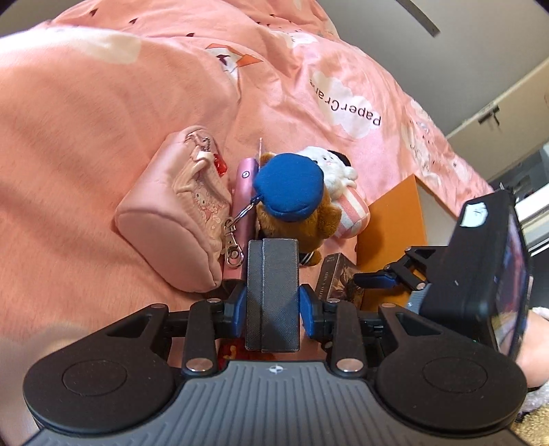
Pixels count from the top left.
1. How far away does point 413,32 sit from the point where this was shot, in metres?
1.281 metres
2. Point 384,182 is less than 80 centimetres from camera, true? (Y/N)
Y
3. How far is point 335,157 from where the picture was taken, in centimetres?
29.0 centimetres
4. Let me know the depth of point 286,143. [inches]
12.7 inches
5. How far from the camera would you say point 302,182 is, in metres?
0.158 metres
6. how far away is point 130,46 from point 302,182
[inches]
6.6 inches
